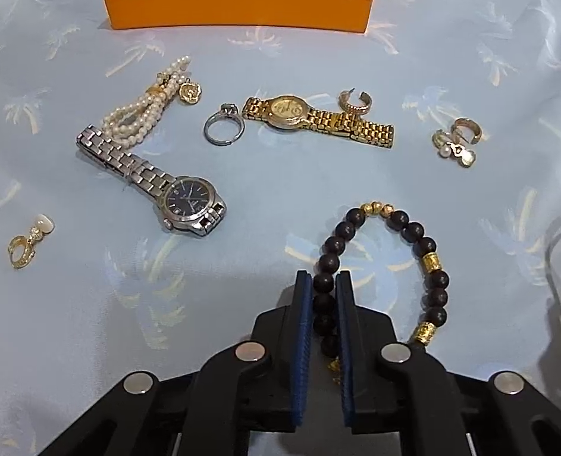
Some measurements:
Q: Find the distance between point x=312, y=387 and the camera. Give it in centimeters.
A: 11.4 cm.
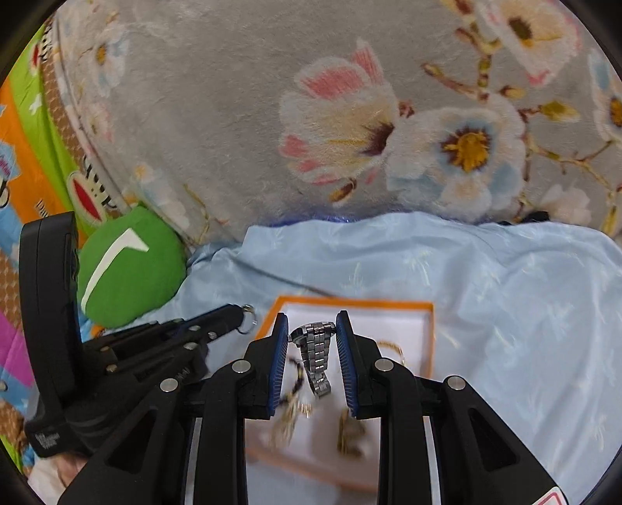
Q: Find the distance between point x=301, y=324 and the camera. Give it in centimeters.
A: 31.8 cm.
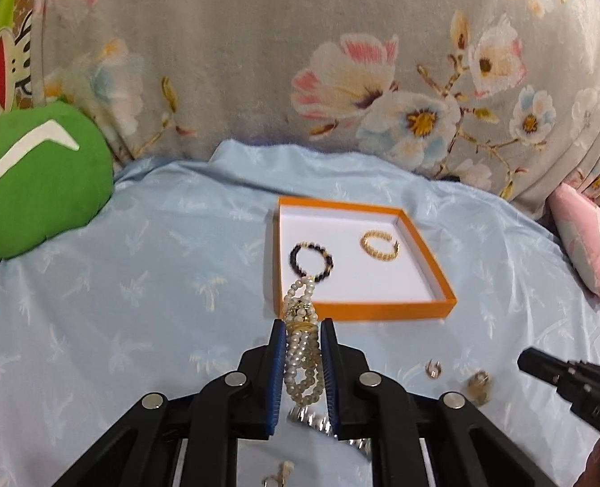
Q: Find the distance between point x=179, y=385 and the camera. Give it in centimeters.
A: 19.3 cm.
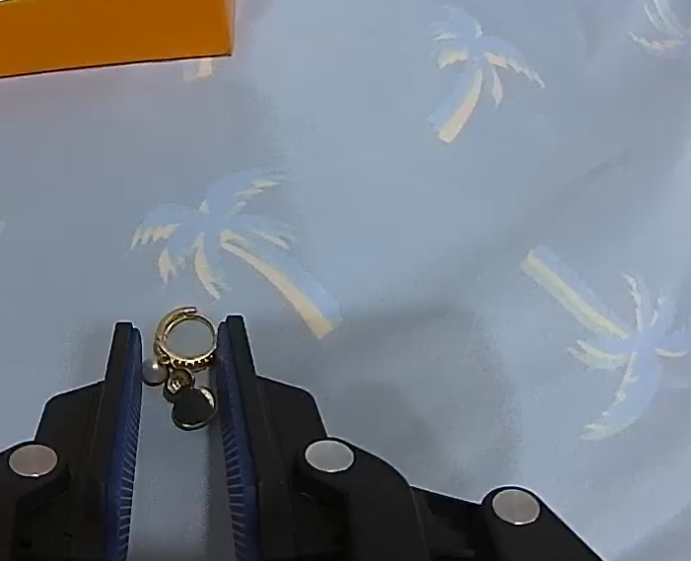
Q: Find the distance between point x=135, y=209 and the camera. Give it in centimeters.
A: 14.8 cm.
